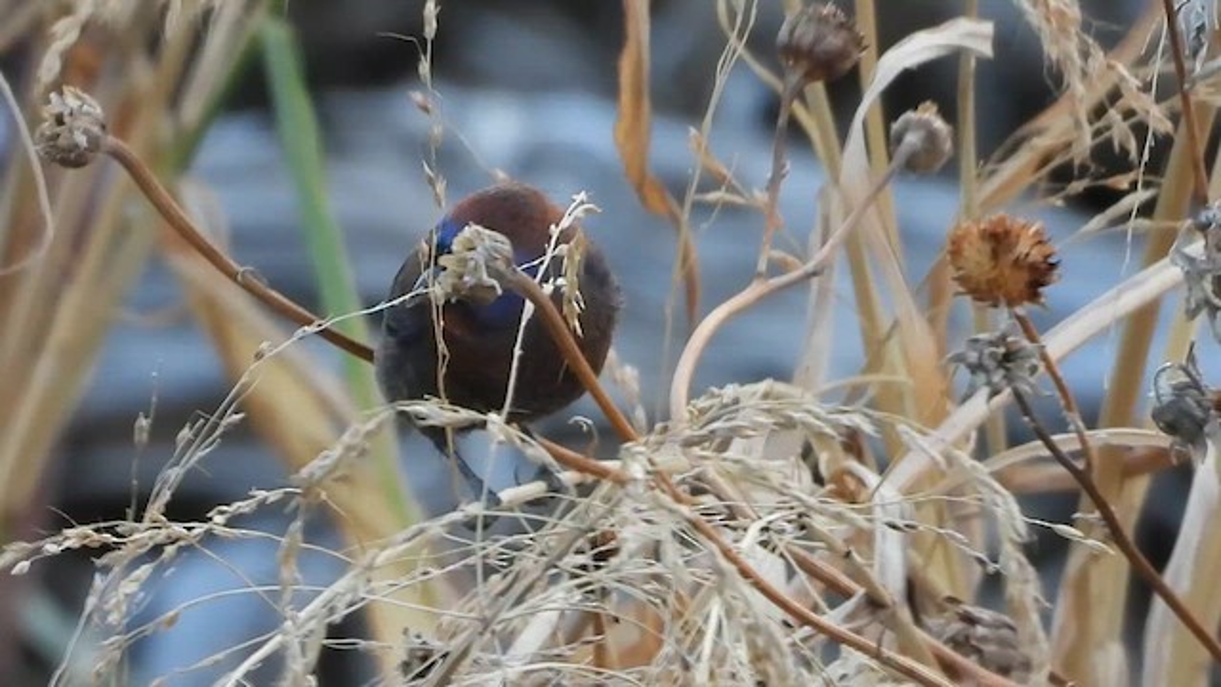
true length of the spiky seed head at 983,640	0.022 m
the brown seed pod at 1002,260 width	0.023 m
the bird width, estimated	0.059 m
